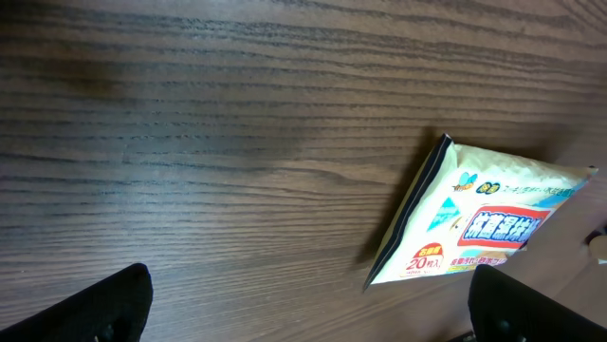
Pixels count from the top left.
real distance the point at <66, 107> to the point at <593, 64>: 34.8 cm
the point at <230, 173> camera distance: 15.4 cm
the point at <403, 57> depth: 15.9 cm
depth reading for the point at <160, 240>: 15.8 cm
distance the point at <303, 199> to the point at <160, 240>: 8.1 cm
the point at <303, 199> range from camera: 18.7 cm
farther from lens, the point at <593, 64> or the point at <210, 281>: the point at <593, 64>
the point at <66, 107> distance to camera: 10.8 cm
